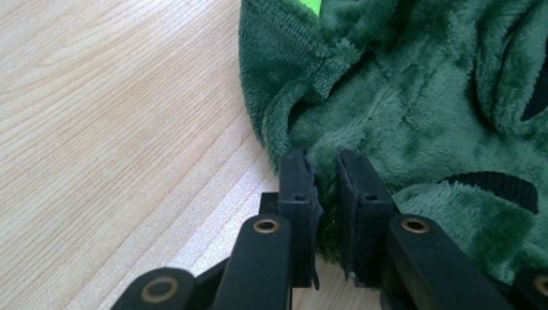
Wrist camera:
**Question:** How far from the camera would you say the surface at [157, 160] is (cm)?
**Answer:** About 15.3 cm.

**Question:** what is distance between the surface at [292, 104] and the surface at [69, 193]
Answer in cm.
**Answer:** About 11.3 cm.

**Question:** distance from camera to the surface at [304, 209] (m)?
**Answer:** About 0.076 m.

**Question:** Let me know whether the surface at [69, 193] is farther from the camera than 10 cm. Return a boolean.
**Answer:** True

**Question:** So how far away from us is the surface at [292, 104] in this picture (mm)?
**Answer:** About 103 mm.

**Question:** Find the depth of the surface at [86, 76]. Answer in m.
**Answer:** About 0.170 m.

